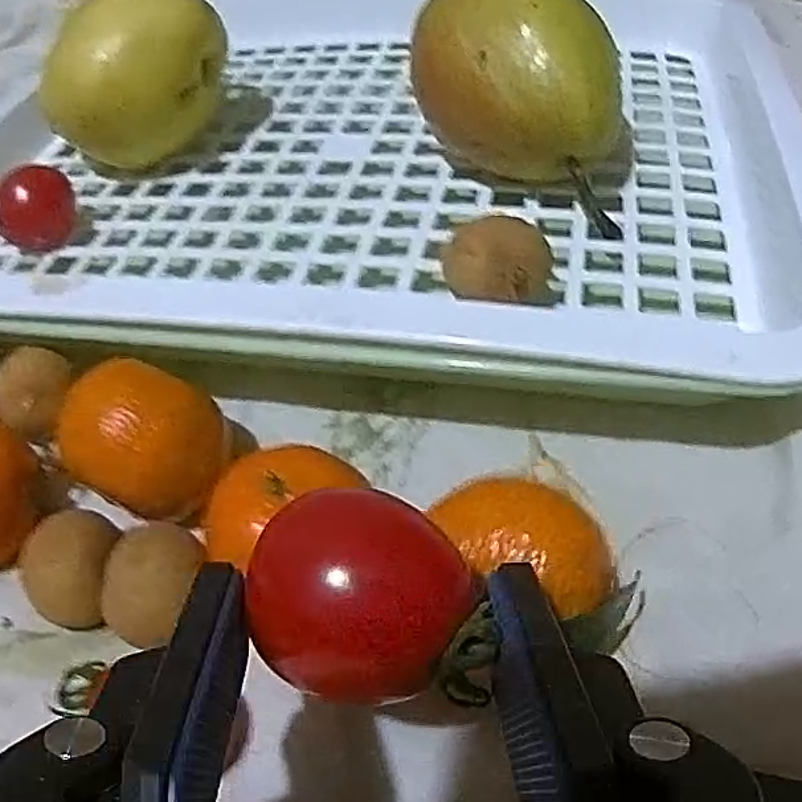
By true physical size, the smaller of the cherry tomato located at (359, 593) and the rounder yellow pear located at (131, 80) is the cherry tomato.
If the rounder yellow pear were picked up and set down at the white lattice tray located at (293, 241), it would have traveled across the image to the right.
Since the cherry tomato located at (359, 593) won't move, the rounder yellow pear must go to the right in the image to meet it.
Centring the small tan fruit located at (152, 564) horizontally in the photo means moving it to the right.
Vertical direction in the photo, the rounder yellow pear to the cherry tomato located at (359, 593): down.
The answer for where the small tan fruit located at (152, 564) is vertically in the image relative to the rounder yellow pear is down.
